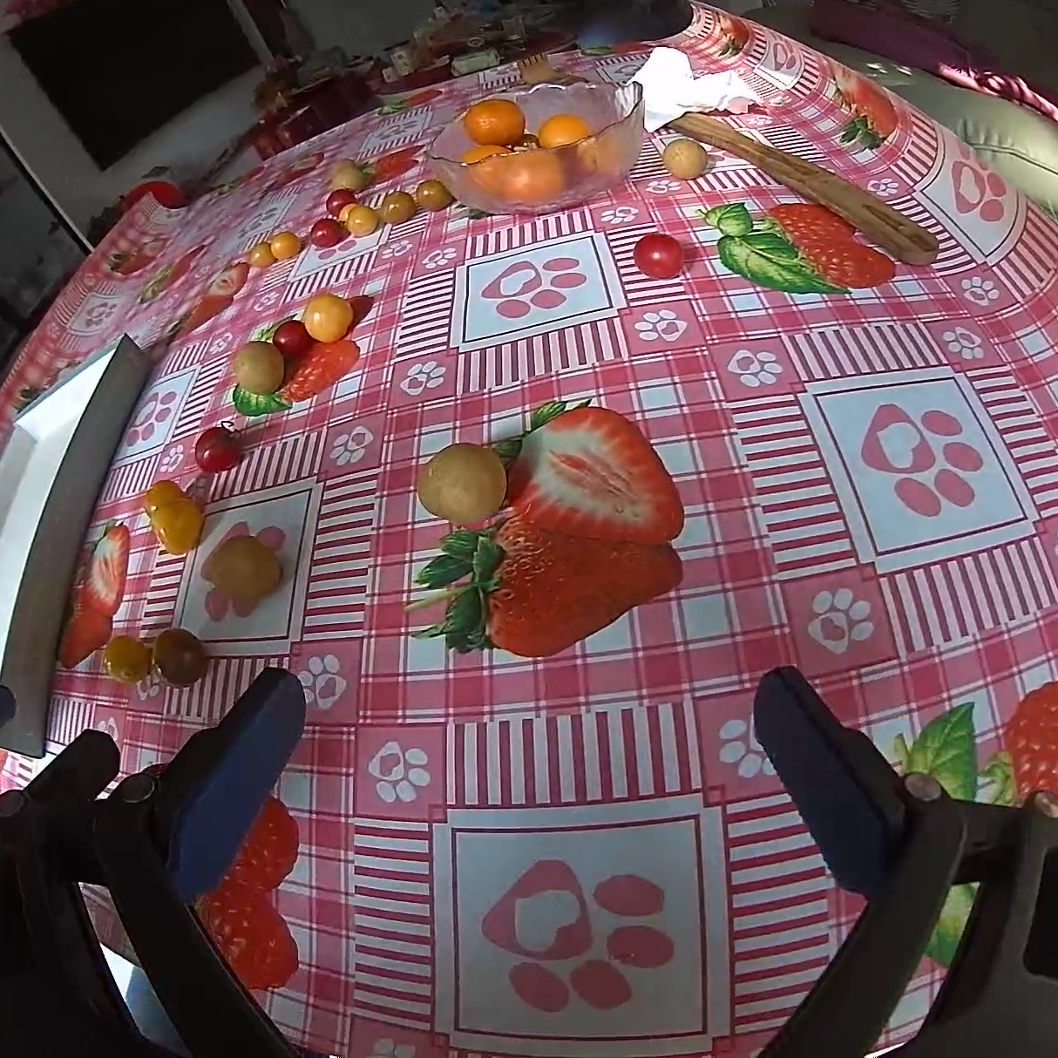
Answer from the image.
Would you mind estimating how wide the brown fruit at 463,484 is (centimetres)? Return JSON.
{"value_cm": 2.6}
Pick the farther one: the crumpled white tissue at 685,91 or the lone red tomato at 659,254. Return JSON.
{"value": "crumpled white tissue"}
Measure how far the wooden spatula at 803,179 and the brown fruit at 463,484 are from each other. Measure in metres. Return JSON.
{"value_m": 0.240}
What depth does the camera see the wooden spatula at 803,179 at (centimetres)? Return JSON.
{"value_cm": 21.1}
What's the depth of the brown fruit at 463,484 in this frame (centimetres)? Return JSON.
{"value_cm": 15.6}
